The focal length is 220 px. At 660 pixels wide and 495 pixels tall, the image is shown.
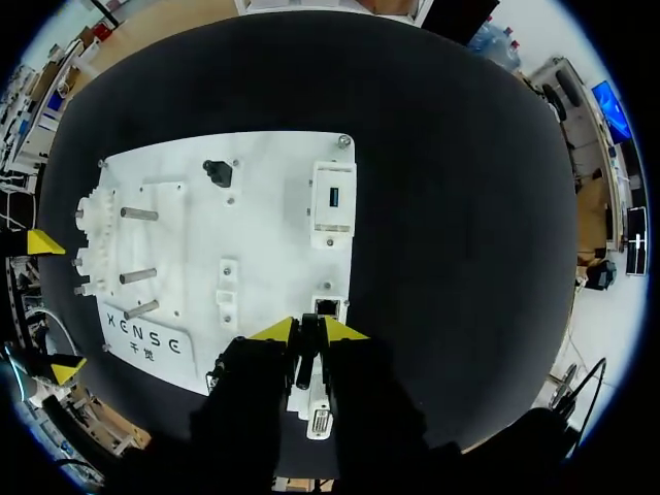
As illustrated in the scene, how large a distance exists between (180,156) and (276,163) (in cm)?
9.4

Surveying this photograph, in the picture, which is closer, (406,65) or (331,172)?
(331,172)

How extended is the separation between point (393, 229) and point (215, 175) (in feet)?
0.45

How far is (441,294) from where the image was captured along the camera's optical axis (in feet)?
0.55

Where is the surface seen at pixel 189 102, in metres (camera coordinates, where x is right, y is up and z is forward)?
(-0.134, 0.145, 0.163)

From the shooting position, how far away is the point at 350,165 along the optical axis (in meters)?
0.14

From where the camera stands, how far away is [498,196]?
16.3cm

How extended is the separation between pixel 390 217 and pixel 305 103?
0.12 metres

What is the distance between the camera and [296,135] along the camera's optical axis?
158mm

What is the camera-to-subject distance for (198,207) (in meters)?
0.16

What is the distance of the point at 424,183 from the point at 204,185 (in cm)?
18.4

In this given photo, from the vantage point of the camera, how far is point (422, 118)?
0.16m

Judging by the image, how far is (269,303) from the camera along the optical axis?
0.522 ft

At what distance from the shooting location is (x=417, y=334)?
169 millimetres

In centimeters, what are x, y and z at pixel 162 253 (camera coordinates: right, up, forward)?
(-13.6, -1.0, 15.5)

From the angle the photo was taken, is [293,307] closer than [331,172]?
No

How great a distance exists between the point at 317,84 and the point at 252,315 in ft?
0.69

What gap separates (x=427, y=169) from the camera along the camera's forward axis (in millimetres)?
166

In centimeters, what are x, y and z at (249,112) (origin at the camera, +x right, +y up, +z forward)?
(-6.2, 11.5, 16.3)

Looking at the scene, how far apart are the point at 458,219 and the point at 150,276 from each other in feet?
0.90
